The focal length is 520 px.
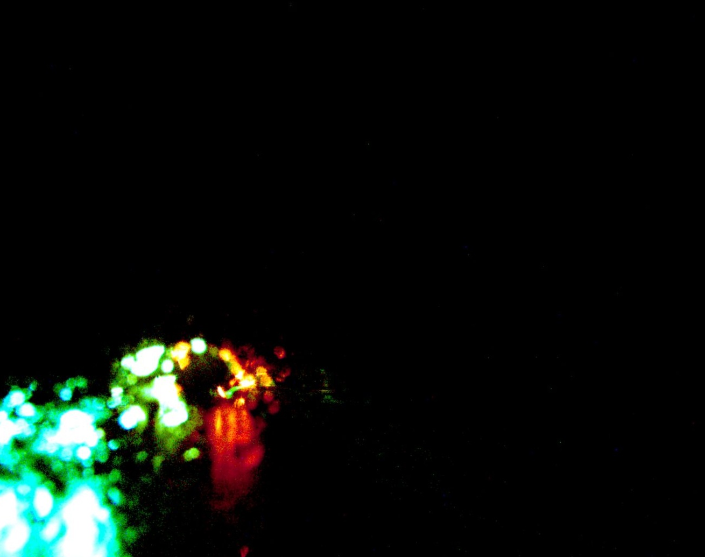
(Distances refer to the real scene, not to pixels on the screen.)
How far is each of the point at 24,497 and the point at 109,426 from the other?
1.86m

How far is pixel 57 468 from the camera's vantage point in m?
8.07

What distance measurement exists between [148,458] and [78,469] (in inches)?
46.9

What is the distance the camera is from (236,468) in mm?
7743

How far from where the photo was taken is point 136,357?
7458 cm

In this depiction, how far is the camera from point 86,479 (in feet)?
22.2

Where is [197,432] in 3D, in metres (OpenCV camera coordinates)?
(-3.89, 3.79, 12.43)

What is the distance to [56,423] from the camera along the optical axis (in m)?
8.26

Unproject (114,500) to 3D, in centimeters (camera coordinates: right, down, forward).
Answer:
(-289, 263, 570)

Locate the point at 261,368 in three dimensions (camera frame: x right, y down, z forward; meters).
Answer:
(-9.53, 9.16, 53.90)

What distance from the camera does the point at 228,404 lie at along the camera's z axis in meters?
24.5

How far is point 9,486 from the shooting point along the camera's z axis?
622 cm

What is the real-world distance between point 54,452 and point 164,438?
3.56 metres

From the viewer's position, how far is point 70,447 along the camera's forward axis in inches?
324

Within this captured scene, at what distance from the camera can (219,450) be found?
9447 millimetres
